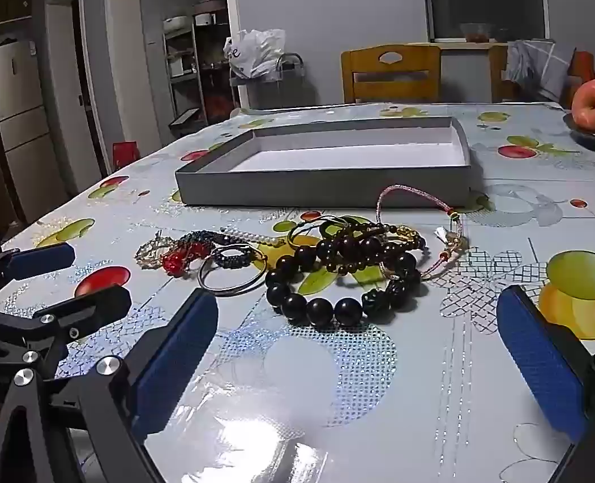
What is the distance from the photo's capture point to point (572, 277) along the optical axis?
0.533ft

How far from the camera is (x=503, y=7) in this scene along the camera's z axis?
1020 millimetres

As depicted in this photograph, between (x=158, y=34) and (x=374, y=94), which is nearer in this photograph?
(x=374, y=94)

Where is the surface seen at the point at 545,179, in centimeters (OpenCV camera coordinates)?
(24.8, -5.7, 28.3)

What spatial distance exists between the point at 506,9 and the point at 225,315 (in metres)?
1.57

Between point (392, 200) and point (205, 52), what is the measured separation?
265.2cm

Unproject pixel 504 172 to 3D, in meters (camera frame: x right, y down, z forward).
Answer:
(0.214, -0.068, 0.313)

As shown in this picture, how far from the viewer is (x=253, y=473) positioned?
0.374ft

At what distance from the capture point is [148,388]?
0.07 meters

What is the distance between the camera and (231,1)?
1.43 metres

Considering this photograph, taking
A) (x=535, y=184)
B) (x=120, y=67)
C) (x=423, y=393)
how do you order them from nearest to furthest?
(x=423, y=393) → (x=535, y=184) → (x=120, y=67)

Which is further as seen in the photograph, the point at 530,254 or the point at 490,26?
the point at 490,26

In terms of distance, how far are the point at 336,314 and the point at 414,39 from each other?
1.41 metres

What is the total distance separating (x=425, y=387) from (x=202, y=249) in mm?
189

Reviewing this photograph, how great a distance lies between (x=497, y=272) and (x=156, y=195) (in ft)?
1.27

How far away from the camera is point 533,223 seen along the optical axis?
223mm

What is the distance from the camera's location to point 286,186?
309 millimetres

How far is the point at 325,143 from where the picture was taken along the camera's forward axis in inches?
18.47

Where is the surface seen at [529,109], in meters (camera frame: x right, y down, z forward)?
(0.450, -0.252, 0.537)

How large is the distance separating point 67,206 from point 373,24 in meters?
1.33

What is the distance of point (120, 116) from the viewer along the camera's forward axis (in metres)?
2.19

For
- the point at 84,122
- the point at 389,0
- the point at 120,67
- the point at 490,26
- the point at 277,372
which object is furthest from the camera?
the point at 84,122

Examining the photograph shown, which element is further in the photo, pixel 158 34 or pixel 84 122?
pixel 84 122
